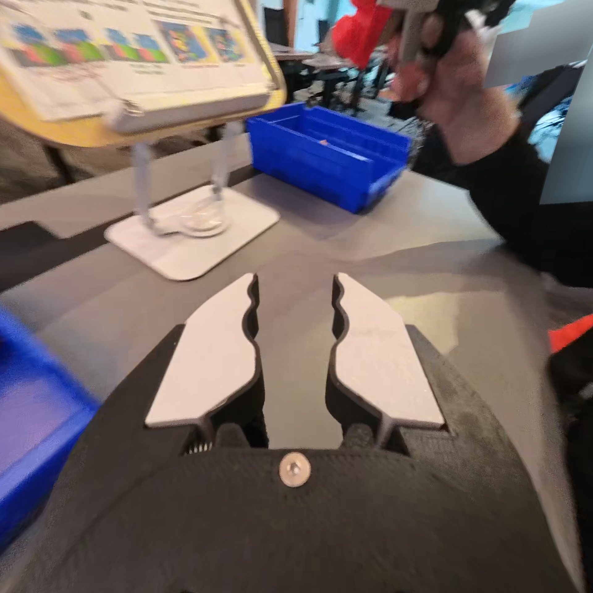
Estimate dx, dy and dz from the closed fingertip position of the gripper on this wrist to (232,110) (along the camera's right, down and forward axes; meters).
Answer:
(-0.074, -0.208, 0.148)

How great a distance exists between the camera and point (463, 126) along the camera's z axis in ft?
1.09

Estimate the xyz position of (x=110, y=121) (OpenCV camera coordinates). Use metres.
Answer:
(-0.150, -0.141, 0.200)

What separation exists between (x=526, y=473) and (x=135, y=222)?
0.47m

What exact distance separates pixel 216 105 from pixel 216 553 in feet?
1.11

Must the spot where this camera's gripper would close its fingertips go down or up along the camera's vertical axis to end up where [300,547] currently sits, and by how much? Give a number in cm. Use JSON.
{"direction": "down", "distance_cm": 5.1}

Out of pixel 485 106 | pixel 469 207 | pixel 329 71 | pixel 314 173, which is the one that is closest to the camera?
pixel 485 106

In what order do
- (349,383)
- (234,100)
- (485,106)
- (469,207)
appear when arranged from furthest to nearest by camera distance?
(469,207)
(485,106)
(234,100)
(349,383)

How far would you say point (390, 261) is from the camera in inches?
15.83

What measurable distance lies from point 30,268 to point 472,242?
0.69 m

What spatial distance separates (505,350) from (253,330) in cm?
35.3

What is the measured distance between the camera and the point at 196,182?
0.49 meters

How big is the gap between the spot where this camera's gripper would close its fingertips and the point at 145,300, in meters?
0.23

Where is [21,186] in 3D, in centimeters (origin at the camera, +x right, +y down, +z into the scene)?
(-184.1, -73.4, 166.3)

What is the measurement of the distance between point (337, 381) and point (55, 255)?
1.361 feet

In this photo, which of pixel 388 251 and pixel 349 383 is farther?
pixel 388 251

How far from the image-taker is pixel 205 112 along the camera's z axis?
261 millimetres

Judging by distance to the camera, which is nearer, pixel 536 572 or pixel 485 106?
pixel 536 572

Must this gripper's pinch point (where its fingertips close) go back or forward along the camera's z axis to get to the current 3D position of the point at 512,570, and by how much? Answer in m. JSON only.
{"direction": "back", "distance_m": 0.105}

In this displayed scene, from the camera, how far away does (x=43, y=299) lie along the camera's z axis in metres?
0.28

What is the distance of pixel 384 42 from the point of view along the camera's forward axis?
0.29 m

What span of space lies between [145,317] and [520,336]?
1.547 ft

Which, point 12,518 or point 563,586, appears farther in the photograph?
point 12,518

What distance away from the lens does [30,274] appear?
0.973 ft

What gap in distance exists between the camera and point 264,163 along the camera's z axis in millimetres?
533

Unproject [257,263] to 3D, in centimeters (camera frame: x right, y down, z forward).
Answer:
(-5.7, -4.8, 36.0)

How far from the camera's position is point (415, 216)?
51.2 centimetres
